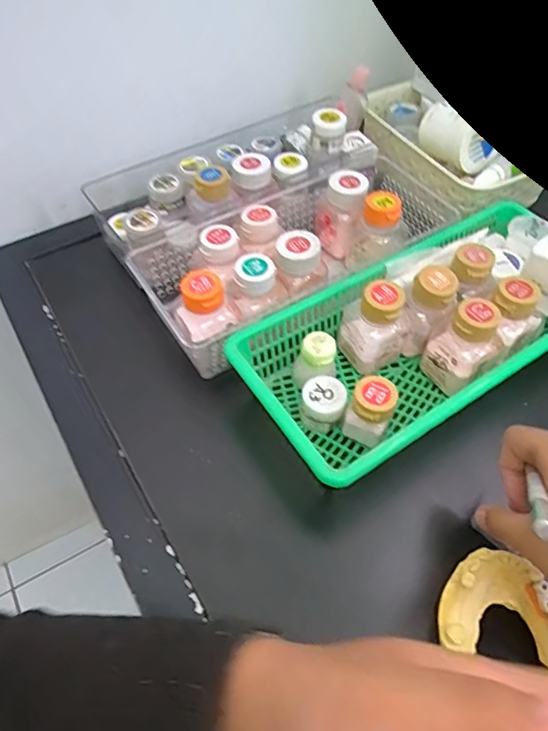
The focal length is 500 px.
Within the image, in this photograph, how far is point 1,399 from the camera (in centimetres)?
68.9

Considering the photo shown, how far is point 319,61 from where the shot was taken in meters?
0.603

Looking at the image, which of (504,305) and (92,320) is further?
(92,320)

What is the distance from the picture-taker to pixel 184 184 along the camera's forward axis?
44.8cm

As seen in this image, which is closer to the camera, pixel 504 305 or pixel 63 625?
pixel 63 625

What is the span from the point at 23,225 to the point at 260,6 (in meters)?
0.323

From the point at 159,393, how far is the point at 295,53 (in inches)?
16.59

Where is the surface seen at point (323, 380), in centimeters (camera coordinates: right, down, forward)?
(3.5, 1.0, 35.7)

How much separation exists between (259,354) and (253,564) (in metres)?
0.145

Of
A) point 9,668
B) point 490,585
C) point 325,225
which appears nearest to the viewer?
point 9,668

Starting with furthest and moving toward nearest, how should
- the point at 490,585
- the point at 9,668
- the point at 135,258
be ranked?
the point at 135,258
the point at 490,585
the point at 9,668

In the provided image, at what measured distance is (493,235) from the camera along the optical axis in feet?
1.391

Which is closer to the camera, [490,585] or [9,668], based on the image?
[9,668]

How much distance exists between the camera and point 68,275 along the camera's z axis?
50.4 centimetres

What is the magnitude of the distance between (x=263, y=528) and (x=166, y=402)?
0.267 metres

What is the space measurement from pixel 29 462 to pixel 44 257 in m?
0.449

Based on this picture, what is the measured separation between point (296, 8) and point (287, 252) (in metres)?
0.333

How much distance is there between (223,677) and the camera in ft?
0.635

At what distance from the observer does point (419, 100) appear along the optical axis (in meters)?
0.566

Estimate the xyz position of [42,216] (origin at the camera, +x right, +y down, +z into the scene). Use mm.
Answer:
(-229, -147, 494)

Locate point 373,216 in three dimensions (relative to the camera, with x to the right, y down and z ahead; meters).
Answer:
(0.081, -0.121, 0.406)

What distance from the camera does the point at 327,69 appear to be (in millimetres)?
618

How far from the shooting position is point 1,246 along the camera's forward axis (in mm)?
484
